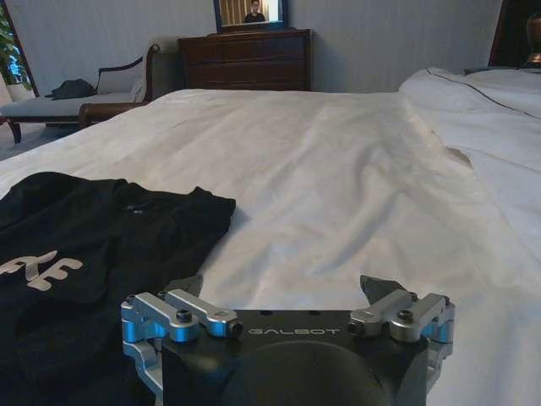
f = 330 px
Query: Roughly how much farther back than the spot at x=312, y=201 is the spot at x=63, y=41?
A: 301.8 cm
B: 544.8 cm
C: 167.2 cm
Result: A
Query: Where along the depth axis is the spot at x=314, y=83, counting from the camera?
A: 184.1 cm
B: 322.5 cm
C: 564.9 cm
Result: B
Query: Depth of the spot at x=441, y=272 from the viewer?
A: 35.8 cm
B: 61.9 cm
Result: A
Query: The spot at x=291, y=145 is less than 42 cm from camera, true?
A: Yes
B: No
Result: B
Query: distance camera the spot at x=251, y=24
A: 307.2 cm
B: 482.2 cm
Result: A
Query: Tell me how far it is between the spot at x=291, y=145 and the spot at x=106, y=212.
A: 40.0 cm
B: 61.0 cm
C: 26.3 cm
Result: A
Query: Need depth of the spot at x=106, y=212 from the camera.
A: 50.2 cm
B: 11.4 cm
C: 24.0 cm
D: 105.2 cm
Result: A
